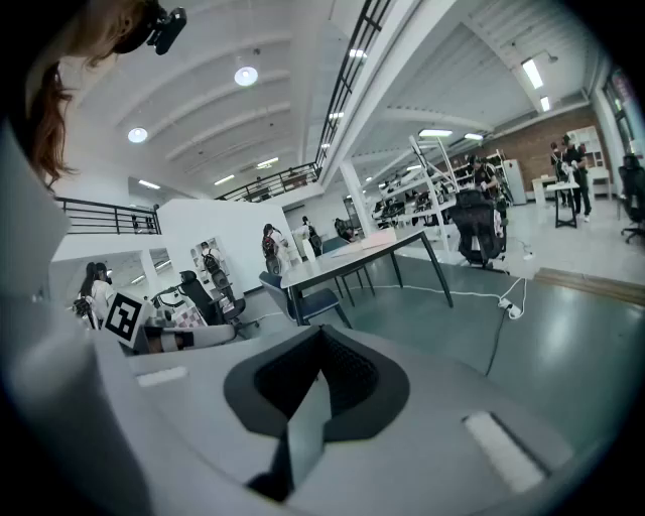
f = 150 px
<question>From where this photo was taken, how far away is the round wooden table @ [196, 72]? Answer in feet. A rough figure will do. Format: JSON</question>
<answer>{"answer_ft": null}</answer>
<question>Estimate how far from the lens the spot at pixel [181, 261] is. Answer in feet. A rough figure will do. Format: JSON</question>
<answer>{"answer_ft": 12}</answer>
